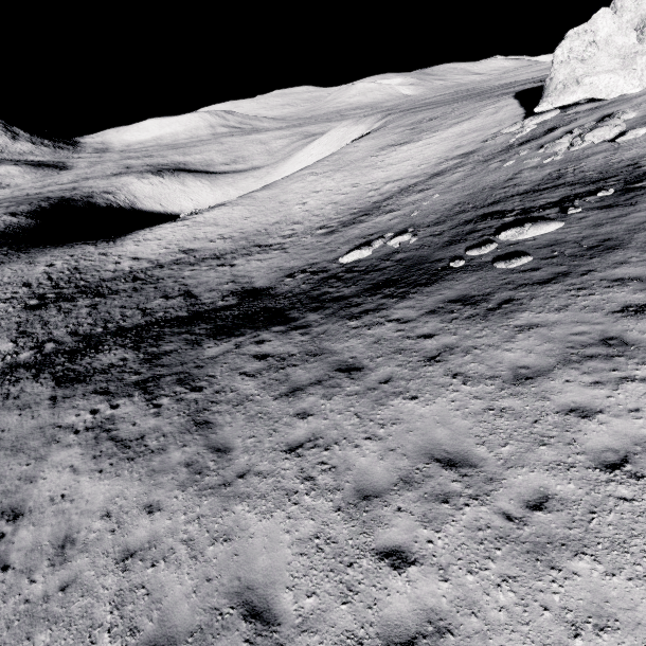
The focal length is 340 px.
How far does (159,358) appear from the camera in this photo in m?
15.9

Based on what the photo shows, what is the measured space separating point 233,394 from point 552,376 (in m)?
8.77

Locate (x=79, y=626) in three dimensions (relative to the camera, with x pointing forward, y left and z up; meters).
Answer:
(6.36, 4.57, -5.69)

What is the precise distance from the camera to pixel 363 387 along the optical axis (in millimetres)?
9008

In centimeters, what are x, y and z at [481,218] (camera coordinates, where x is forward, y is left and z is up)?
(1694, -788, 521)

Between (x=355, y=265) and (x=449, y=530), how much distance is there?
14.5 meters

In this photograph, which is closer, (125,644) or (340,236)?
(125,644)

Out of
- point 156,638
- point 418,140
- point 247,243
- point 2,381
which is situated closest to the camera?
point 156,638

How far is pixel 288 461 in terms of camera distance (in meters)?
7.85

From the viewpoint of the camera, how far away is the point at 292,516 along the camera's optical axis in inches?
263

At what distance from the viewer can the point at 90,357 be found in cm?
1853

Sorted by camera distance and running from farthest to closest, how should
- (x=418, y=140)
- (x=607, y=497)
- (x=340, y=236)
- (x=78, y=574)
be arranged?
1. (x=418, y=140)
2. (x=340, y=236)
3. (x=78, y=574)
4. (x=607, y=497)

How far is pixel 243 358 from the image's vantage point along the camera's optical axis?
13131 millimetres

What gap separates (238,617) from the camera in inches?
220

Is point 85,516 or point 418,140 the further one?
point 418,140

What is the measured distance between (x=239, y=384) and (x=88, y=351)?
43.8 feet

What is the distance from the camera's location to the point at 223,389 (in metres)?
11.6

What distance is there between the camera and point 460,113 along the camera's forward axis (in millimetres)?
45160

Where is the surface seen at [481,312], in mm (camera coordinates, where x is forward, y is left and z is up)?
(9713, -4506, 290)

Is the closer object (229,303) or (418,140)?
(229,303)

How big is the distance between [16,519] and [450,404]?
39.9 ft

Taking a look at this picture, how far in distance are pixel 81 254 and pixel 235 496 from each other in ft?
151

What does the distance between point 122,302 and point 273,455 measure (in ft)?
78.8
